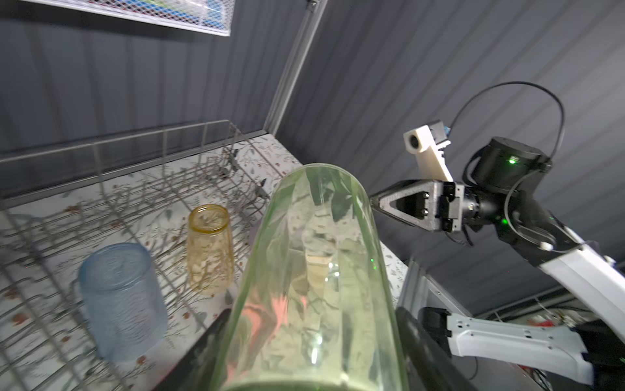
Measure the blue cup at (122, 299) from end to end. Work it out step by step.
Real size ≈ 15.2 cm
Edges: (108, 246), (138, 356)
Size in the image = √((138 - 108)² + (356 - 246)²) = 114 px
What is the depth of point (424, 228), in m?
0.302
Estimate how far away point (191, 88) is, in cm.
53.4
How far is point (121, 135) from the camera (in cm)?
48.0
